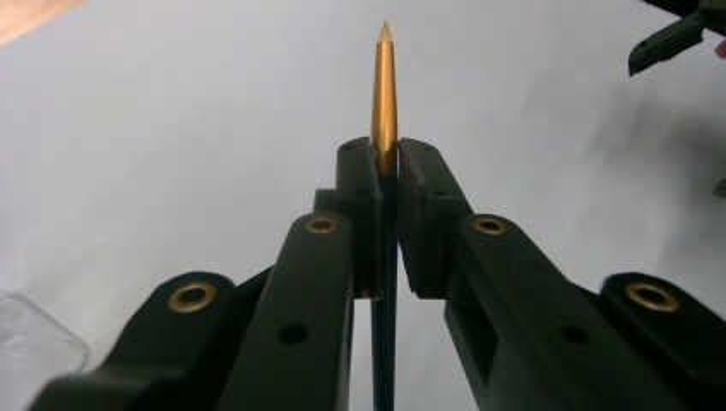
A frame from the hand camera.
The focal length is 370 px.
> Which is at a greater distance from the camera, the surface at (312, 232) or the surface at (149, 211)?
surface at (149, 211)
> In this picture, how far from the camera is the surface at (370, 266) (centimeters)? Leave out the unit.
8.5
> Depth reading at the surface at (690, 69) (centimeters)? Leave out the unit.
34.4
> Depth to the surface at (666, 141), please. Use centimeters. Leave out the unit.
29.9
> What distance separates the surface at (149, 211) from the surface at (690, 69) (centimeters)? Leave out the unit.
46.9
